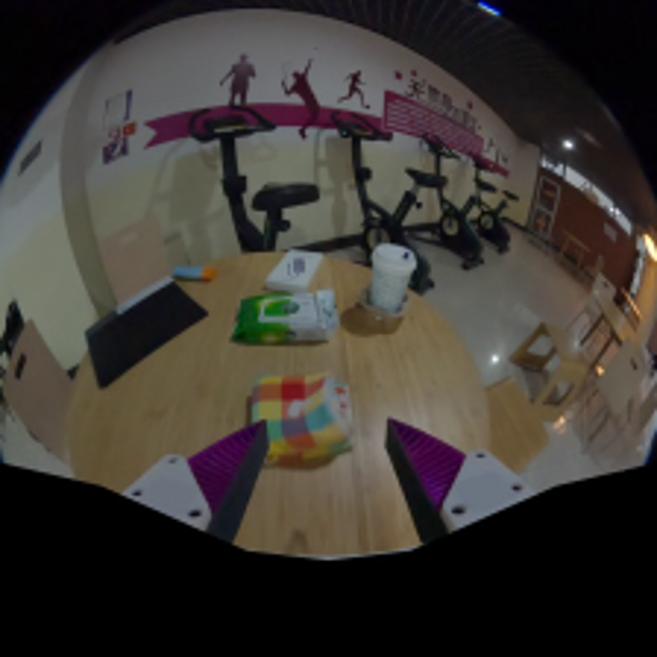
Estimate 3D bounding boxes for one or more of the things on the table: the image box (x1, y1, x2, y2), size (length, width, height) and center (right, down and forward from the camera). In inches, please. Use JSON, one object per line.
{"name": "colorful checkered cloth", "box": [252, 375, 352, 463], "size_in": [4.9, 4.7, 2.7], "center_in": [-1.8, 4.7, 13.5]}

